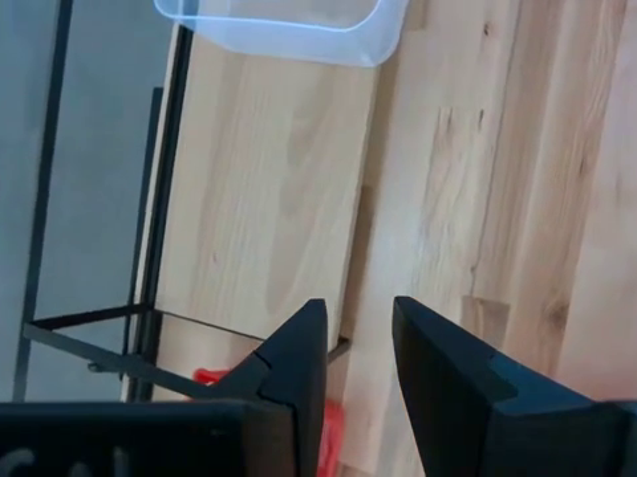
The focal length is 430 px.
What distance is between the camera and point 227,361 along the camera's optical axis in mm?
464

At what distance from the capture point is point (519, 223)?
1.193 feet

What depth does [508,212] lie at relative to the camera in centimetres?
36.7

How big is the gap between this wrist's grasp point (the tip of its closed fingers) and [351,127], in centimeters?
28.7

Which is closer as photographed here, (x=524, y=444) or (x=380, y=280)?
(x=524, y=444)

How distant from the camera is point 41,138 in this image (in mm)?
1804

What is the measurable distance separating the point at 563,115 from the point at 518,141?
3.9 centimetres

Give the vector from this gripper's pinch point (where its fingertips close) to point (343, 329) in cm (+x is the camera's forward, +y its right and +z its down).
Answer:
(31.0, 1.4, 6.9)

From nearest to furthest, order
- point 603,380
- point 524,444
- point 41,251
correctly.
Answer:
point 524,444 → point 603,380 → point 41,251

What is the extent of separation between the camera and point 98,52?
1.689m

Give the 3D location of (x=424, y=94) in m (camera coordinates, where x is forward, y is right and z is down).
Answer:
(0.395, 0.097, -0.132)

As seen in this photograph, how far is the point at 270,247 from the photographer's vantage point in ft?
1.300

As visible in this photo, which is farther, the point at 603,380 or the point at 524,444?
the point at 603,380

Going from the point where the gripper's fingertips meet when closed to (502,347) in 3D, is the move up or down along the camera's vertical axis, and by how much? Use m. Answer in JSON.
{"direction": "down", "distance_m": 0.074}

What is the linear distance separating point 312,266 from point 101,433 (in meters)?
0.346

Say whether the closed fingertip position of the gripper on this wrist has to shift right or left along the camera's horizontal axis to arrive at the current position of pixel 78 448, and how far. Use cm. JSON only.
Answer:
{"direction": "left", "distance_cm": 3.1}

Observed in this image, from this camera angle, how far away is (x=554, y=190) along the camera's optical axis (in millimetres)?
355

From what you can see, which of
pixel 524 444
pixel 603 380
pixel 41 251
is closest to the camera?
pixel 524 444

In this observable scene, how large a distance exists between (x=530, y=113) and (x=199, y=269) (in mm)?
332

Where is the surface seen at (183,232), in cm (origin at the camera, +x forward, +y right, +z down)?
(43.1, -13.5, -0.6)

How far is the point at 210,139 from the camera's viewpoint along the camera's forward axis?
42.2 centimetres

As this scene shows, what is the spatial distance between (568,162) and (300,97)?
23.4 centimetres

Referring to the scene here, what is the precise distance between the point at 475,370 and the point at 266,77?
15.17 inches

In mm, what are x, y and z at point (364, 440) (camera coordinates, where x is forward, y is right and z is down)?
(409, 44, 195)

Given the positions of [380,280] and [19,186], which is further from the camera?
[19,186]

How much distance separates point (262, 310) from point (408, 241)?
14.9 centimetres

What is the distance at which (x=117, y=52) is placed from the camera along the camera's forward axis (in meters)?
1.654
